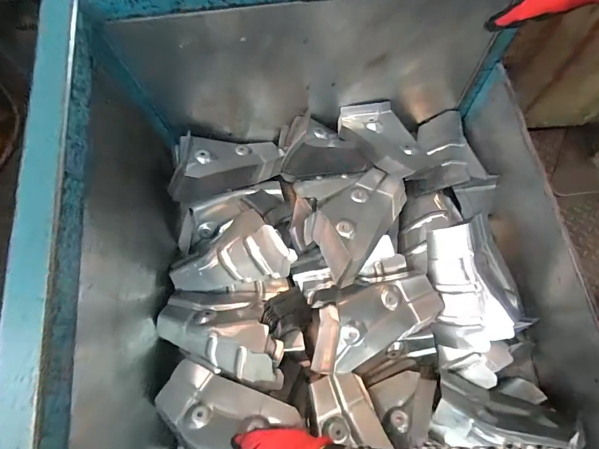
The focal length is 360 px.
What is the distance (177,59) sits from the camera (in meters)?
0.555

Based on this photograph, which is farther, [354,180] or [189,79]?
[354,180]

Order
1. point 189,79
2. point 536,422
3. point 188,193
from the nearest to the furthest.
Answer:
1. point 536,422
2. point 189,79
3. point 188,193

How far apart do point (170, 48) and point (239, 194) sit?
0.265 meters

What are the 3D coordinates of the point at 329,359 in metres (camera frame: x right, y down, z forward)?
(0.044, 0.193, 0.512)

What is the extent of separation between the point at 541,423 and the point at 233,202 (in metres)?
0.622

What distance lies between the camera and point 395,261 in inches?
24.86

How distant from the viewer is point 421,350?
61.1 cm

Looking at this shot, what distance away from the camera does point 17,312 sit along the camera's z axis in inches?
12.57

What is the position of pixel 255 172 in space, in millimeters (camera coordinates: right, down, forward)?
(-83, -100, 699)

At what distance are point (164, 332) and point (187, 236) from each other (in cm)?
18.5

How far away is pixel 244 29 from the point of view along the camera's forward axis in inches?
19.93

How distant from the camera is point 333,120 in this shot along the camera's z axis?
0.724 meters

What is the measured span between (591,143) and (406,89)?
0.828m

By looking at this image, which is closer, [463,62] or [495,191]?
[463,62]

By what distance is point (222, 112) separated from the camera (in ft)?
2.223

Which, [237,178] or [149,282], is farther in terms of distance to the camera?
[237,178]

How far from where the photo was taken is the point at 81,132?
403 millimetres

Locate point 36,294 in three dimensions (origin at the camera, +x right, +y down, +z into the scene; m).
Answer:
(-0.221, 0.059, 0.324)

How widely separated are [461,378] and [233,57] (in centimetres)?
62.2

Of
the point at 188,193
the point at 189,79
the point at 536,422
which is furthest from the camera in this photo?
the point at 188,193

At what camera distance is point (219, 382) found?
534 millimetres

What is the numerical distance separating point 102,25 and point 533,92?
3.185ft
